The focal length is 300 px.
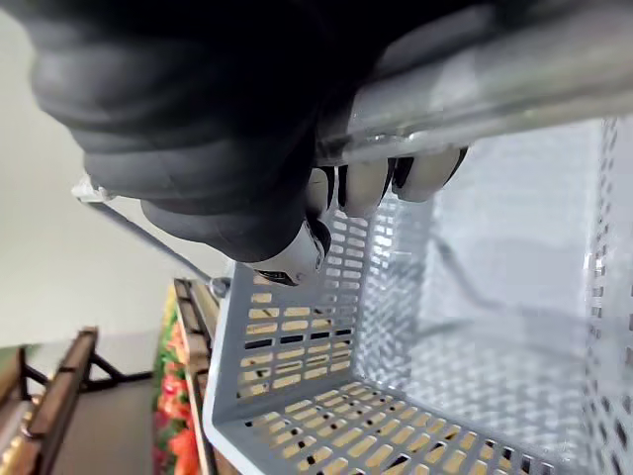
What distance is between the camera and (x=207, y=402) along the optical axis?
263 mm

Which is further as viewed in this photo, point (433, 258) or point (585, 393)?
point (433, 258)

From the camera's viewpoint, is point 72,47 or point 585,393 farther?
point 585,393

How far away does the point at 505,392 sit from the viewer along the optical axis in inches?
10.01

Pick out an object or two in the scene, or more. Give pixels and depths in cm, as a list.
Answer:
- handle bar (476,99): 5.3 cm

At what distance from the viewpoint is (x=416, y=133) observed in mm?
64

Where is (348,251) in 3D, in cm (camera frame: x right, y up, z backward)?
(4.6, -0.4, -34.1)

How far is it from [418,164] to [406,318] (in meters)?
0.262

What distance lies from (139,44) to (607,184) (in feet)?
0.947

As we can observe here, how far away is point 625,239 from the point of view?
17.5 centimetres

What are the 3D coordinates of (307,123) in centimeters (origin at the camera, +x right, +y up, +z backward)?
(0.0, 2.7, -6.4)

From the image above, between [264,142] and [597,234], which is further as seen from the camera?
[597,234]

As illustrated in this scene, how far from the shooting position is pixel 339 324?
0.344 m

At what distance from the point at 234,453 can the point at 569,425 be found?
0.837 ft

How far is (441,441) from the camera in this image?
24.4cm

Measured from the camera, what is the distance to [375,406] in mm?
299

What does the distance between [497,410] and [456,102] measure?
0.961 ft

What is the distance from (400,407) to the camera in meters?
0.296
